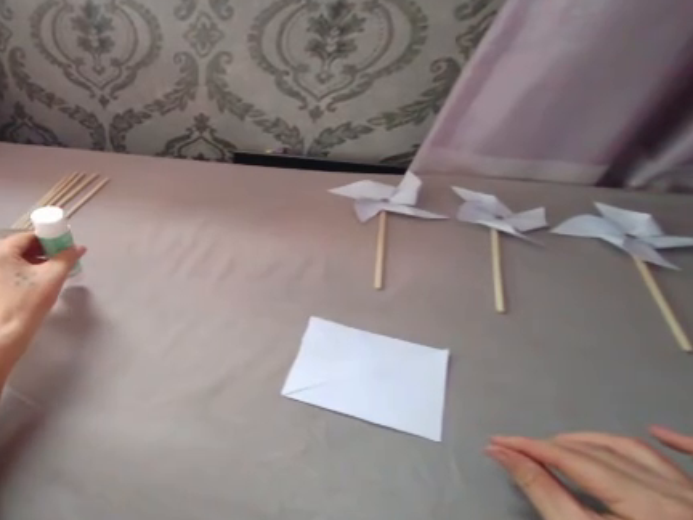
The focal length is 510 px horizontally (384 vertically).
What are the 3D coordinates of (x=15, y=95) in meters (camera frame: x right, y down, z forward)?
(-0.564, -0.392, 0.763)

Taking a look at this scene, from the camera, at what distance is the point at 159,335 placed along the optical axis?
419mm

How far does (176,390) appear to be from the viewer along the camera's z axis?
0.376 m

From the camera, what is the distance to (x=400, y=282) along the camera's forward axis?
546 millimetres

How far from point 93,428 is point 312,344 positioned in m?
0.193

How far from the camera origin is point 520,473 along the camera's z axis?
1.170ft

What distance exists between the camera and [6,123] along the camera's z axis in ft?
2.653

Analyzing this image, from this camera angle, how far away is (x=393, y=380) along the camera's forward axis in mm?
439

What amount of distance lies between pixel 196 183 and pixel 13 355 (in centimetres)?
42.4

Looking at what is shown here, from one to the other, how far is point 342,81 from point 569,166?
31.1cm

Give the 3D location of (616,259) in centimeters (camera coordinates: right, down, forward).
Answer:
(23.6, -0.4, 64.3)

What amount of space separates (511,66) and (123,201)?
0.474 metres

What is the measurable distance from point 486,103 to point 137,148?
0.526m

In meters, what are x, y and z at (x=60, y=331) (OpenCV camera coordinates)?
(-0.234, 0.086, 0.395)

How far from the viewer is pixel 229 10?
2.206 feet

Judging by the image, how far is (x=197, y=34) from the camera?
2.275 feet

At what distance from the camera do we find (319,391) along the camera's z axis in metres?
0.411

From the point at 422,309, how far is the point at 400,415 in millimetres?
137
